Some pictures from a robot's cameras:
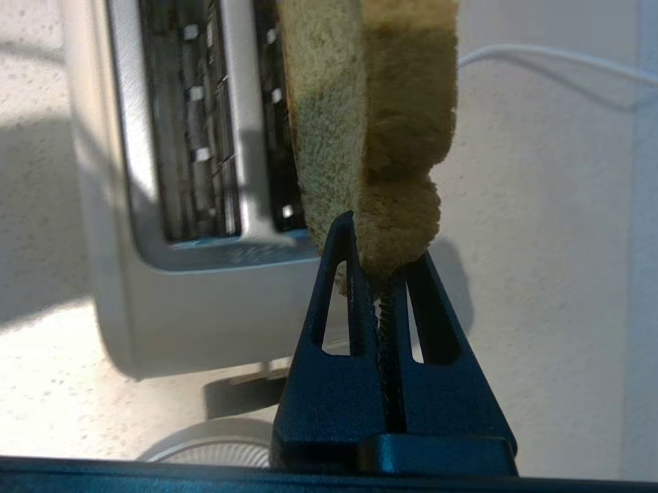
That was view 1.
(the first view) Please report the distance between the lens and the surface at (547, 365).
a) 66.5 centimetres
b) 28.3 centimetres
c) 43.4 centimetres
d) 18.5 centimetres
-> c
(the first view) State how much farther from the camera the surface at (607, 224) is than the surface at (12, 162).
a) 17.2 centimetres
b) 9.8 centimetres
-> a
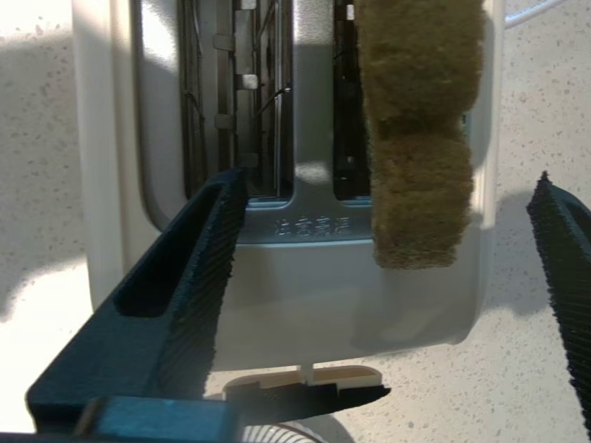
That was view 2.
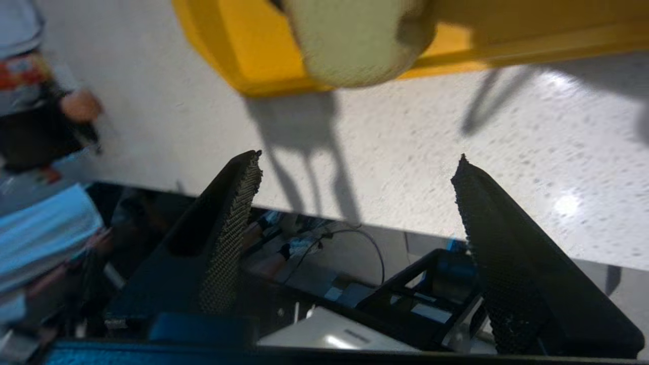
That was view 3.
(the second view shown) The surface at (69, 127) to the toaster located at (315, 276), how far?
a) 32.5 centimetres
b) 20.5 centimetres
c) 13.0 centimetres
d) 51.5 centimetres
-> b
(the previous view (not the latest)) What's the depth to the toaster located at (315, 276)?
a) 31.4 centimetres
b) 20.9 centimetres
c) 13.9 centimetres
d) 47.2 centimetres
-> c
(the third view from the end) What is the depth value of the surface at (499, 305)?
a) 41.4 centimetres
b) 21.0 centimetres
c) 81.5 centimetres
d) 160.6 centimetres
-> a
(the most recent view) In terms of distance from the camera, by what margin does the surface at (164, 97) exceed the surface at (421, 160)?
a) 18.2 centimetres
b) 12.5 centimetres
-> a
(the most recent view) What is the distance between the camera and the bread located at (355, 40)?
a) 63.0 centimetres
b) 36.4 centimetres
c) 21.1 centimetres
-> c
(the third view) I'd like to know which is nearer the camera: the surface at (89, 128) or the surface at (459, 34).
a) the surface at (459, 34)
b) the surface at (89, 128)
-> a
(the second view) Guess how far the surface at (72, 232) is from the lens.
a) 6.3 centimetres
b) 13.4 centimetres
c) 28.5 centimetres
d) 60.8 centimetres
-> c
